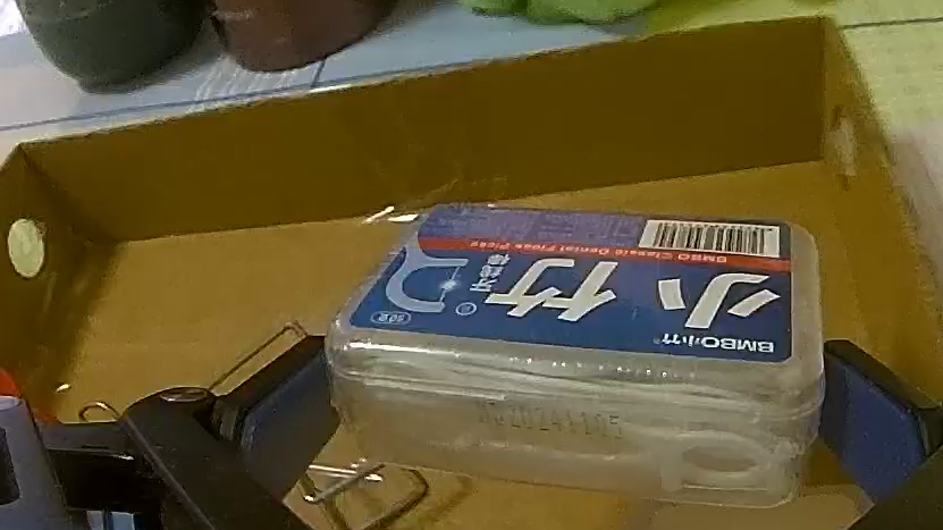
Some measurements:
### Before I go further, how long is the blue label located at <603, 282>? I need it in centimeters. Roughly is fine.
6 cm, roughly.

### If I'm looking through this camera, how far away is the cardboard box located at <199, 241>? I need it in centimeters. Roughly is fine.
Its depth is about 33 cm.

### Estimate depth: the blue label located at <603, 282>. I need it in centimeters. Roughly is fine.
That's 13 cm.

